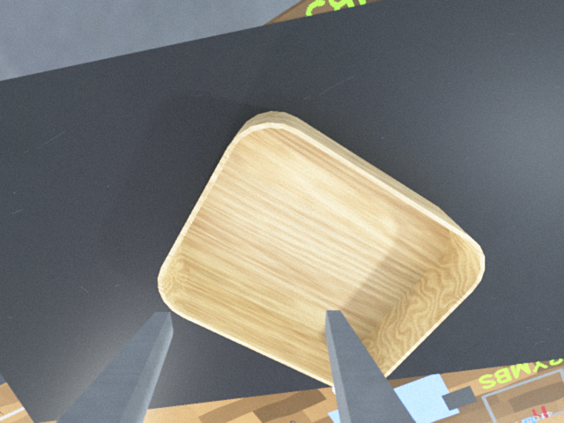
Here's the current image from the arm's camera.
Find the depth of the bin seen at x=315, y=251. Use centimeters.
~28.5 cm

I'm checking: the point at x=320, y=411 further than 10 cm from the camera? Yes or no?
yes

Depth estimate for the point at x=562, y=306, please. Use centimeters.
~30.8 cm

